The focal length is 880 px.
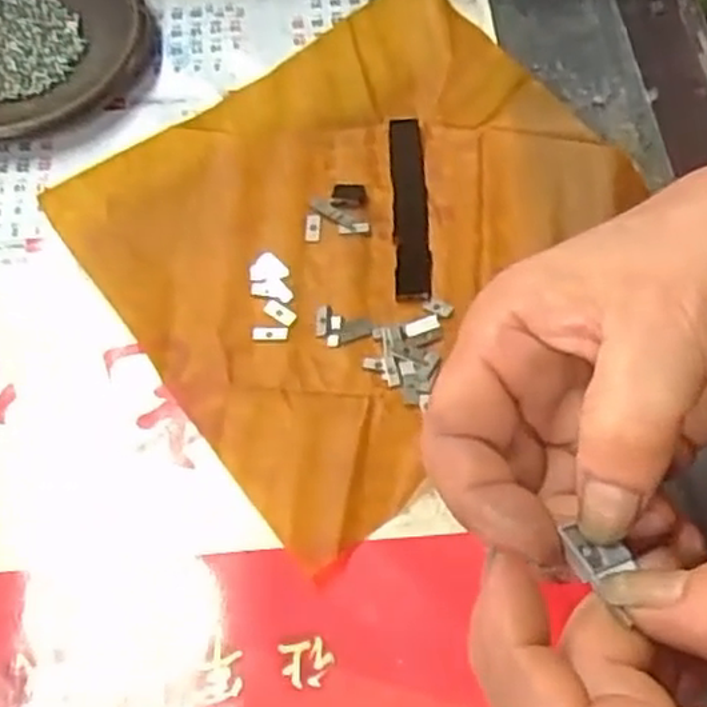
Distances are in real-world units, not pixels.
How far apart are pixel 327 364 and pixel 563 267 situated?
0.397 feet

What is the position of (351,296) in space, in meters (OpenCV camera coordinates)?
(-0.001, -0.022, 0.339)

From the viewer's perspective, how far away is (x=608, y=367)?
199mm

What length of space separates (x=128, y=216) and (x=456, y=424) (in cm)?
18.4

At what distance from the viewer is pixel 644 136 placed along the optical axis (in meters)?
0.37

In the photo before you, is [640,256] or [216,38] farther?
[216,38]

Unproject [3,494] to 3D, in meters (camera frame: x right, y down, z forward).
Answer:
(-0.121, 0.049, 0.306)

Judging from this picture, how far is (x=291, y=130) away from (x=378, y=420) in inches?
5.29

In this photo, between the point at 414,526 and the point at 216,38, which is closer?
the point at 414,526

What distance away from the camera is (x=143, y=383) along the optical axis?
1.063 feet

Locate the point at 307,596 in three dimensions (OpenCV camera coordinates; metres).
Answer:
(-0.015, 0.079, 0.287)

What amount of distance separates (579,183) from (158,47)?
201 mm

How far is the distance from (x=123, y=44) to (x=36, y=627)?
24.9cm

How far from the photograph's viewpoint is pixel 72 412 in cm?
32.1

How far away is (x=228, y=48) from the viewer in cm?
40.1

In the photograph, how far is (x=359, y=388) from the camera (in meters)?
0.32

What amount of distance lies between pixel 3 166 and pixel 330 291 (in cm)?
15.3

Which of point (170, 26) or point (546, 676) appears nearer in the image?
point (546, 676)

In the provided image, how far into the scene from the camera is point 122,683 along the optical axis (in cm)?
27.7

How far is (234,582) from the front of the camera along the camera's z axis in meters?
0.29

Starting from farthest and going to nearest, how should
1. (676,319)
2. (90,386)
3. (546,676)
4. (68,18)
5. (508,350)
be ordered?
1. (68,18)
2. (90,386)
3. (508,350)
4. (676,319)
5. (546,676)

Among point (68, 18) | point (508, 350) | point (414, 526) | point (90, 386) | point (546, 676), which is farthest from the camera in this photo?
point (68, 18)

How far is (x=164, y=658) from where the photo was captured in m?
0.28
